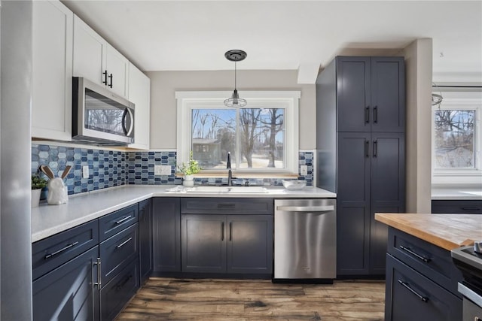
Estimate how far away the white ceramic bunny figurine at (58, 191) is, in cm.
173.7
